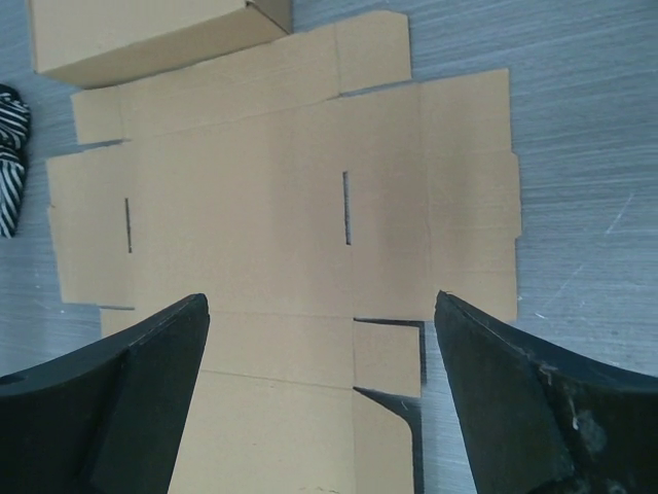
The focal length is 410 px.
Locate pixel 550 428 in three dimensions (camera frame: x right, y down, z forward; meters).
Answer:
(0.041, 0.032, 0.073)

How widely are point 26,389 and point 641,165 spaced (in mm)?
316

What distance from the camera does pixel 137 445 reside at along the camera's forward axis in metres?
0.095

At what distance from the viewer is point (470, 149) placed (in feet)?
0.949

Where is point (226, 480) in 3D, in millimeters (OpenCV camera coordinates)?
(-97, 229, 402)

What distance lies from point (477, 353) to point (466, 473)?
25.3 centimetres

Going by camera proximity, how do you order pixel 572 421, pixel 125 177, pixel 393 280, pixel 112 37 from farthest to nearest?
pixel 125 177 > pixel 112 37 > pixel 393 280 > pixel 572 421

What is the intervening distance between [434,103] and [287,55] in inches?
5.38

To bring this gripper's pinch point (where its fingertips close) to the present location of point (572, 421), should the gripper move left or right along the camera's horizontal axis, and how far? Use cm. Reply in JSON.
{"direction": "right", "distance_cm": 4.4}

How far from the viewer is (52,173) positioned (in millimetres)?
488

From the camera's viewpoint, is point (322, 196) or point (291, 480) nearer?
point (322, 196)

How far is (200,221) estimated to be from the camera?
396 mm

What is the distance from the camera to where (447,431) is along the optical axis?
309 mm

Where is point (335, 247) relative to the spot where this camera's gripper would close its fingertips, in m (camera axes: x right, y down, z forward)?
(0.012, -0.021, 0.188)

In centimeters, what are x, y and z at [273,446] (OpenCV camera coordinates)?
(-4.6, 18.2, 37.6)

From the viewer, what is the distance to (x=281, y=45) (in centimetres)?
34.8

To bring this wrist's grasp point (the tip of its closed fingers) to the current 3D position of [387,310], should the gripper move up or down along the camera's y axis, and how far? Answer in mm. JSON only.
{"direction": "down", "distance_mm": 29}

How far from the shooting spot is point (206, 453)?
41.2 centimetres

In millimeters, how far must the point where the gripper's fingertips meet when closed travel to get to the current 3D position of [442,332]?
46

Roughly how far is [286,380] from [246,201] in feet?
0.548

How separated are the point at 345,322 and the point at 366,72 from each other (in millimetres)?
202

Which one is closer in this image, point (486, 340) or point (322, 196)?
point (486, 340)

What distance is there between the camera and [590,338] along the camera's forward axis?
265mm

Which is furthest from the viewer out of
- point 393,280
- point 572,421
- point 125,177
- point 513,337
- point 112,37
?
point 125,177

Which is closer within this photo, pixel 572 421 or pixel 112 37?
pixel 572 421

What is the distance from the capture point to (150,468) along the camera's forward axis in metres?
0.101

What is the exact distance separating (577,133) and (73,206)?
51.1cm
